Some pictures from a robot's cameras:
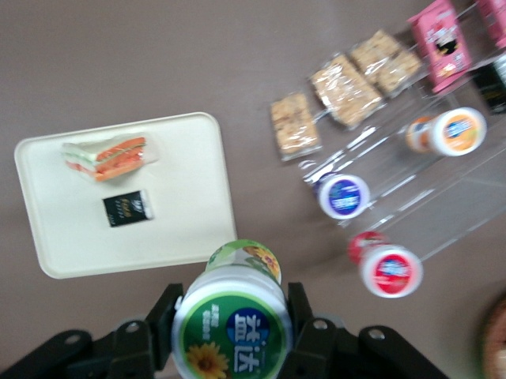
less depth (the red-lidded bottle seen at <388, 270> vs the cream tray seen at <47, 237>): The red-lidded bottle
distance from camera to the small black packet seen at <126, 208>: 53 centimeters
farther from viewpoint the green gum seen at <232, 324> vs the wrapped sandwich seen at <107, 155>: The wrapped sandwich
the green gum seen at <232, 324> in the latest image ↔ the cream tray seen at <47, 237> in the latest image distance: 59 centimeters
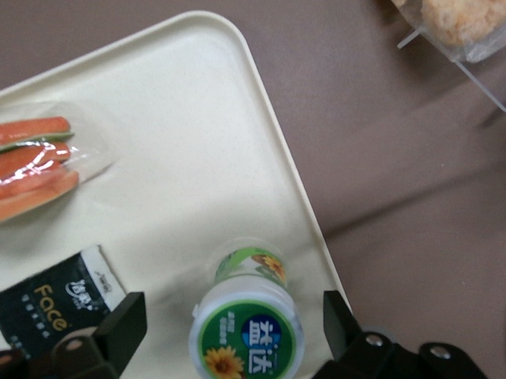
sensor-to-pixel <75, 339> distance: 10 centimeters
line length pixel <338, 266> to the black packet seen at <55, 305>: 19 centimeters
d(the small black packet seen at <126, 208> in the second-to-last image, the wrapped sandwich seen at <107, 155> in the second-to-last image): 11 centimeters
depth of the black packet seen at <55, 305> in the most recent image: 20 centimeters
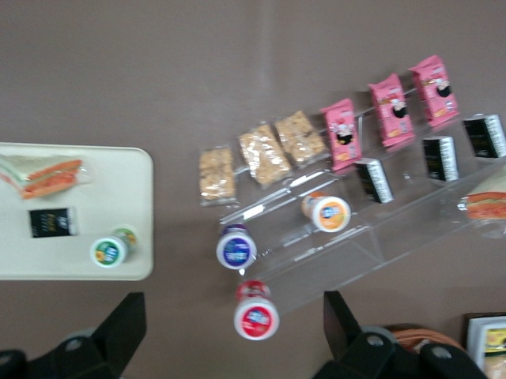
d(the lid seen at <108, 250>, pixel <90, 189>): 14 centimeters
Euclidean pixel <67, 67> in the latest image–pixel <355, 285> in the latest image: 73 centimeters
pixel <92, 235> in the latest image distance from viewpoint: 60 centimeters
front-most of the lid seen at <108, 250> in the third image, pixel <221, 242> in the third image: Pixel <221, 242> in the third image
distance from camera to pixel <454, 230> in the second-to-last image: 22 centimeters
